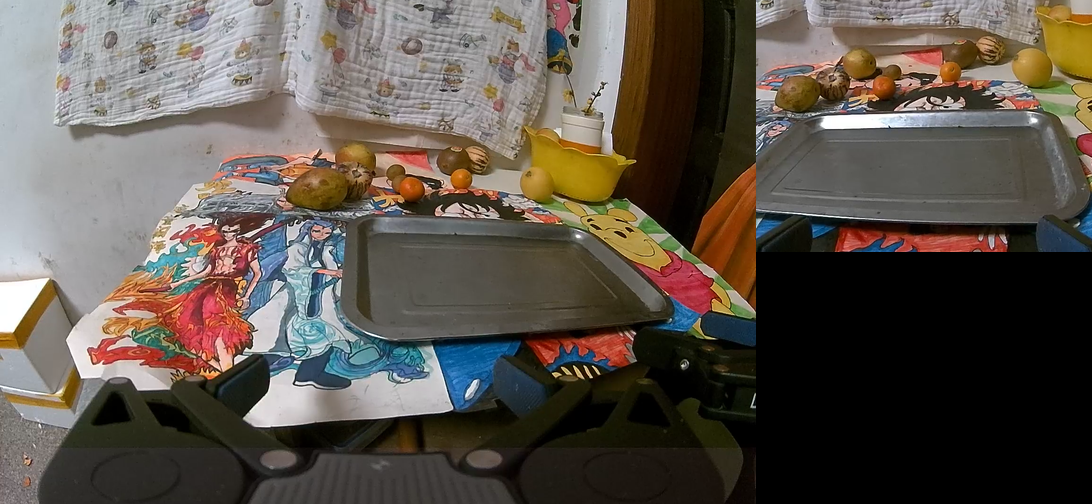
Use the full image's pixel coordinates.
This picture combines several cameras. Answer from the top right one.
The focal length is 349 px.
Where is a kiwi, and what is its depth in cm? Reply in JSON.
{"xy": [959, 51], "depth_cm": 58.9}
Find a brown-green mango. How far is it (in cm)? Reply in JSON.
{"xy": [796, 93], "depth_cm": 45.3}
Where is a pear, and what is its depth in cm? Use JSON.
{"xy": [859, 63], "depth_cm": 57.3}
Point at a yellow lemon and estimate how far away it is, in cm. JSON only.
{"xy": [1031, 67], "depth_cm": 46.7}
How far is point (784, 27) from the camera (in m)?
0.67
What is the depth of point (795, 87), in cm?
45.4
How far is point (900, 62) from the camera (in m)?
0.66
